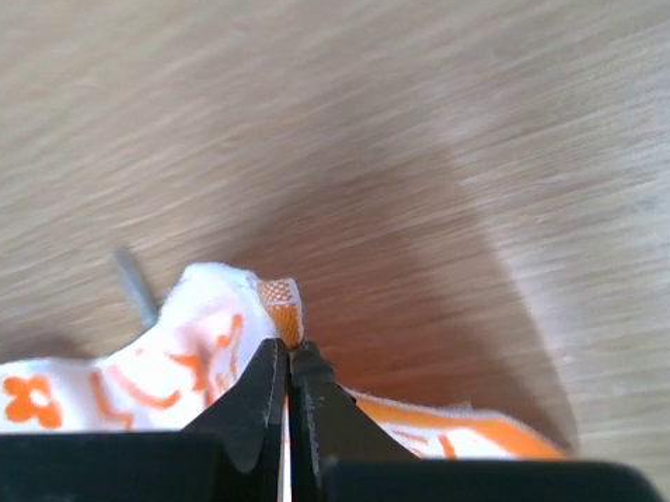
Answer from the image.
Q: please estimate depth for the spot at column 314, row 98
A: ~289 mm
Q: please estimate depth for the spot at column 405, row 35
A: ~268 mm
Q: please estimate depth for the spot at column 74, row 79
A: ~337 mm
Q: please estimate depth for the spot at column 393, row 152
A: ~282 mm
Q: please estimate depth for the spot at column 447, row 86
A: ~267 mm
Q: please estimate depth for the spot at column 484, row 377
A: ~295 mm
